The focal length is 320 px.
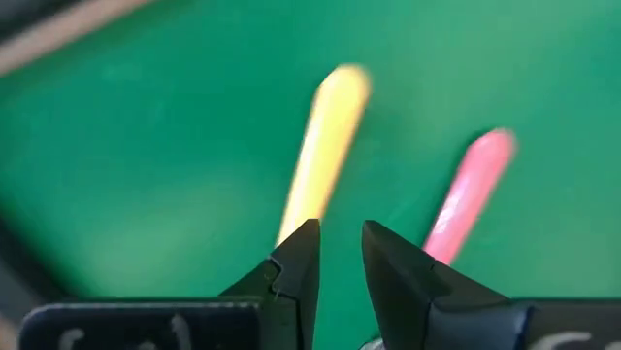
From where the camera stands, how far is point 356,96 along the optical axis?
0.522 ft

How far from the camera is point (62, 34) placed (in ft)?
0.46

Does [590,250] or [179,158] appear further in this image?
[590,250]

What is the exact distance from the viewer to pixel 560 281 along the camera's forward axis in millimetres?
203

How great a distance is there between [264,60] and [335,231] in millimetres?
98

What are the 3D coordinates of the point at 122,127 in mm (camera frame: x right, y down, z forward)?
(-93, -24, 153)

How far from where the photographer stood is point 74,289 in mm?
171

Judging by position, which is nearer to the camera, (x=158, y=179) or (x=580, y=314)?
(x=580, y=314)

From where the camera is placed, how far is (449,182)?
17.8 centimetres

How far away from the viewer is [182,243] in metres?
0.17

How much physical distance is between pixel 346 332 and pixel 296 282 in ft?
0.52

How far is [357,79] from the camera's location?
0.16 metres

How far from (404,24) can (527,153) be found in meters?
0.10

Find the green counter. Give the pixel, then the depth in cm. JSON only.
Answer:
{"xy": [146, 146], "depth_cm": 15.6}

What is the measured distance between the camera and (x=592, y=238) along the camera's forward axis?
0.644 ft

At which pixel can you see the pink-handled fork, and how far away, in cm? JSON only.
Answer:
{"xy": [471, 190], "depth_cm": 17.4}

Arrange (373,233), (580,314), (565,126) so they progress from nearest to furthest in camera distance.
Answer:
(580,314)
(373,233)
(565,126)

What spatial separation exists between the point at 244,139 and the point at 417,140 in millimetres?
92

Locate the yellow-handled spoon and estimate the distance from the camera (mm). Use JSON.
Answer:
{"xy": [323, 146], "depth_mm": 164}

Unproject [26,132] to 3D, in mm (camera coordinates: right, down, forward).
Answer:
(-137, -22, 148)
